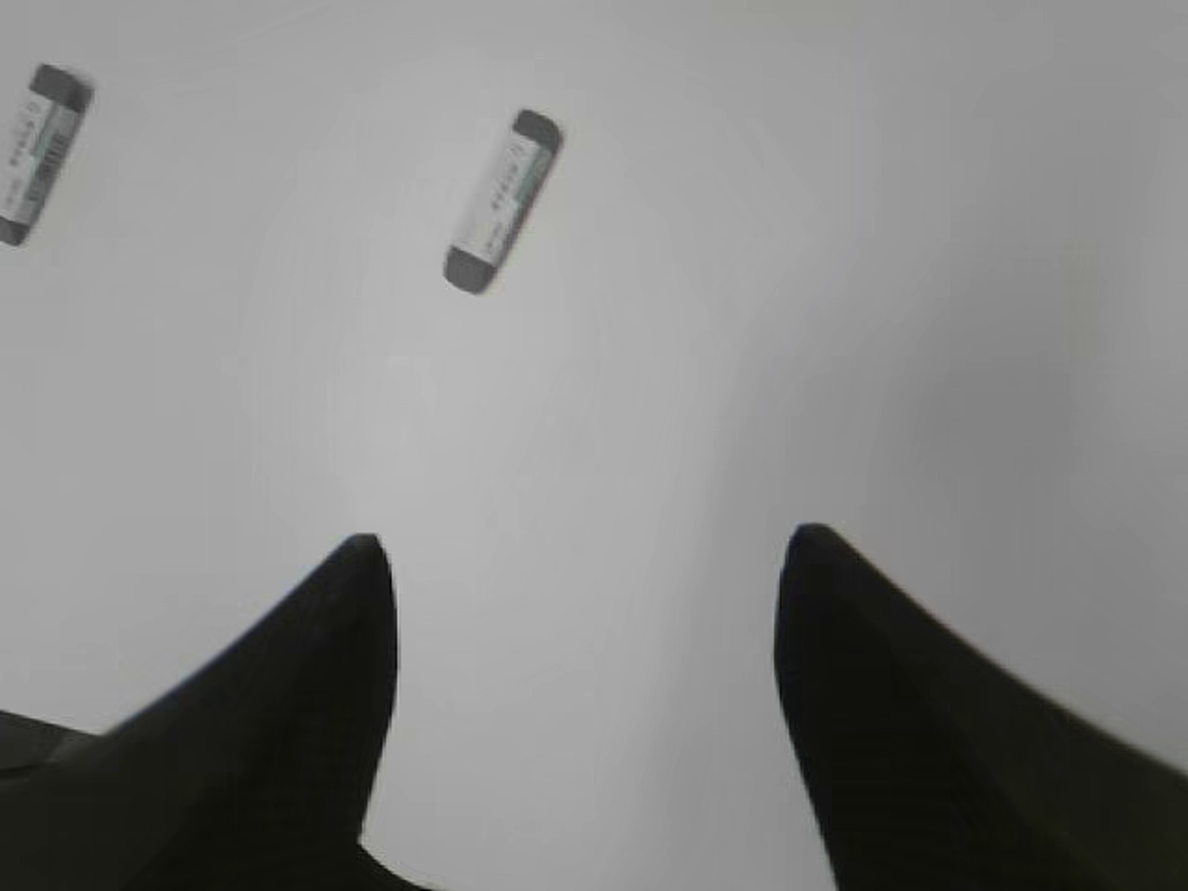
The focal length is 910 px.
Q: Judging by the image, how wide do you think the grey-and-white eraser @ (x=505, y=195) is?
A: 1.8 cm
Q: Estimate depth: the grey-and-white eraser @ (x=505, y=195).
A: 31.0 cm
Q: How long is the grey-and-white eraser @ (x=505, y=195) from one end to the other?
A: 6.4 cm
